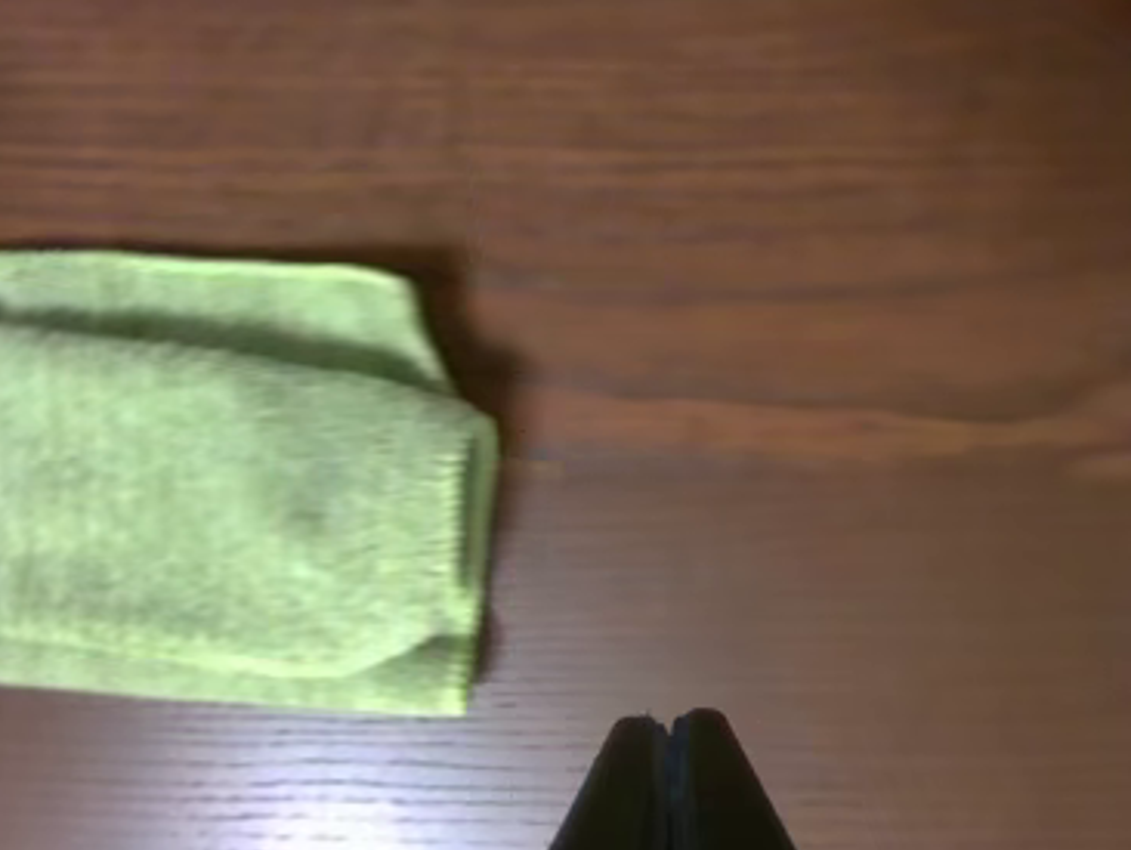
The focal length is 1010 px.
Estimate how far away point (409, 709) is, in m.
0.28
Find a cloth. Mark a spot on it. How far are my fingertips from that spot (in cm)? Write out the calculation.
Where the fingertips would meet: at (652, 787), depth ≈ 9.5 cm
Cloth: at (78, 471), depth ≈ 26.8 cm
Forward = object depth - fingertip depth = 26.8 - 9.5 = 17.3 cm
Right of the fingertips ≈ -15.5 cm
Down from the fingertips ≈ -2.1 cm
Distance = √(forward² + right² + down²) = √(17.3² + (-15.5)² + (-2.1)²) = 23.3 cm
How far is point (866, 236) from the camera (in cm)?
27.1
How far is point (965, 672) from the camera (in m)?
0.27
